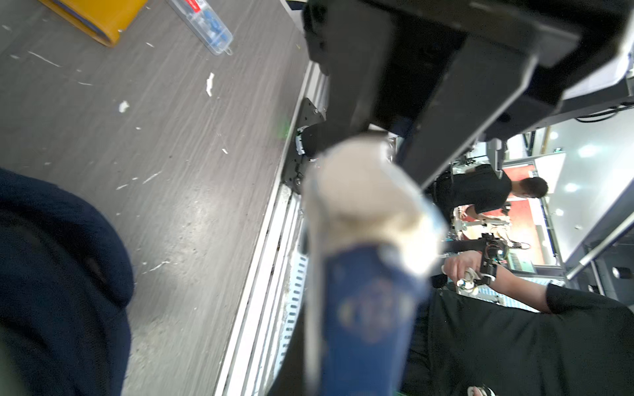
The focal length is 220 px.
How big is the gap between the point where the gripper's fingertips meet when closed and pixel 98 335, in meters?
0.21

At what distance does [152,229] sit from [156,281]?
53 mm

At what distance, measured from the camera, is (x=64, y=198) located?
18.4 cm

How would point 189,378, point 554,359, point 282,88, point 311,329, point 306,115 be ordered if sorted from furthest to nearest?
point 554,359 → point 306,115 → point 282,88 → point 189,378 → point 311,329

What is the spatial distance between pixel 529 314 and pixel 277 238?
2.604ft

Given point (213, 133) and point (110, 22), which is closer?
point (110, 22)

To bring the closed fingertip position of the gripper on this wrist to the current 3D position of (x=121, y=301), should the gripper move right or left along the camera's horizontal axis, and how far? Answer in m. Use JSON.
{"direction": "left", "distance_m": 0.184}

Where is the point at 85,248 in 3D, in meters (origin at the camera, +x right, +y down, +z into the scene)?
(-0.202, 0.047, 0.187)

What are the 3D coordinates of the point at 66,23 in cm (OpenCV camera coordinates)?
(-24.0, -14.4, 20.5)

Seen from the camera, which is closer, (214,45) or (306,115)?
(214,45)

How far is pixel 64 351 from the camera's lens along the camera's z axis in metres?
0.16

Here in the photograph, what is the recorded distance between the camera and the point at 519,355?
590 millimetres

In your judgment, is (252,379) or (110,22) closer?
(110,22)

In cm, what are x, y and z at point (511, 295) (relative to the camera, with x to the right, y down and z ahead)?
(61.7, 32.8, 72.9)

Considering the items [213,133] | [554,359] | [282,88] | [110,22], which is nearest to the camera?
[110,22]

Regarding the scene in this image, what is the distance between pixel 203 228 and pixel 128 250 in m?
0.07

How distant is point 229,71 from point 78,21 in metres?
0.16

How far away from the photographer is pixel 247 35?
0.38m

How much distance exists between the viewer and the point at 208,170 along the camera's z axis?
299 mm

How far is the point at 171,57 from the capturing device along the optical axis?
277 millimetres

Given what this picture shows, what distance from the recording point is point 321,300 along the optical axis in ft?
0.20

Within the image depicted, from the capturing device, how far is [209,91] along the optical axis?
1.029ft

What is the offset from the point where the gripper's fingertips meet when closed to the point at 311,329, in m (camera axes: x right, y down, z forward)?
(-0.003, -0.014, -0.031)

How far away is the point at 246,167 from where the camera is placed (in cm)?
35.1

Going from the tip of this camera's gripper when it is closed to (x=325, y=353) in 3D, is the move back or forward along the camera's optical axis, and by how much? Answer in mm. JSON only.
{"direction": "back", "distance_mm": 36}

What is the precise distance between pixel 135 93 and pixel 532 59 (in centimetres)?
32.6

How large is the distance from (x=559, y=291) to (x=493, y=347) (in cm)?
27.8
